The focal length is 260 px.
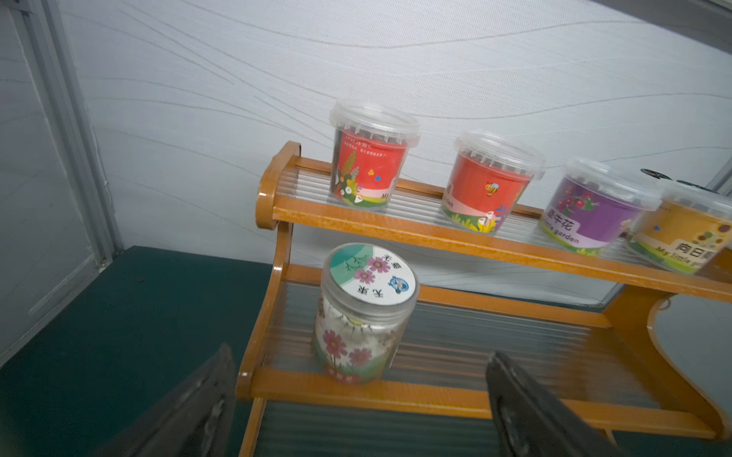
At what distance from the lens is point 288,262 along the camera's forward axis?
0.972 ft

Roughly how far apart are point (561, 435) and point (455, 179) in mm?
173

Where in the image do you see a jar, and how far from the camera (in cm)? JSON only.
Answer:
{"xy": [363, 316], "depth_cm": 18.9}

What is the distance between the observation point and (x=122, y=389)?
31.1 cm

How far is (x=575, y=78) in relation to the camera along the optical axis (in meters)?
0.418

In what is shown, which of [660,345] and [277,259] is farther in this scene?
[660,345]

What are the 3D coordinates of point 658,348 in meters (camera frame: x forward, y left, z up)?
(0.320, -0.371, -0.150)

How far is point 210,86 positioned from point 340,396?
0.431 m

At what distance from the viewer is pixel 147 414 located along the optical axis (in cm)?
6.5

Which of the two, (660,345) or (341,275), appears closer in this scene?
(341,275)

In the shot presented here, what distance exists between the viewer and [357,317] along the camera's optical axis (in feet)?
0.622

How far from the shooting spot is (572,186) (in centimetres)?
21.8

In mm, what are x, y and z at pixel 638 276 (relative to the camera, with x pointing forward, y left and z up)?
(211, -228, -43)

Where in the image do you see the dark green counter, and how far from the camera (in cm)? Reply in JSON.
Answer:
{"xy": [118, 336], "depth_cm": 35.8}

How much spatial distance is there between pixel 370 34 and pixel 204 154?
0.326m

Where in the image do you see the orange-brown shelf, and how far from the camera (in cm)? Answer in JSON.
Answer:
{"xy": [396, 229], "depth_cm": 18.3}

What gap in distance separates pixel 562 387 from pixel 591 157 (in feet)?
1.373

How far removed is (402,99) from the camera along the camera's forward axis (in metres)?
0.418

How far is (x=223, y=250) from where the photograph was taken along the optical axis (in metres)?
0.536

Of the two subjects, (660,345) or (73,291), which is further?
(73,291)
